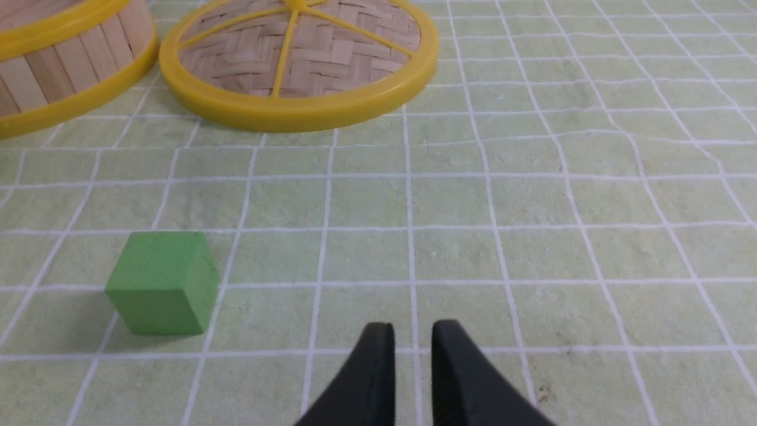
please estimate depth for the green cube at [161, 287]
22.8cm.

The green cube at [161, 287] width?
5.0cm.

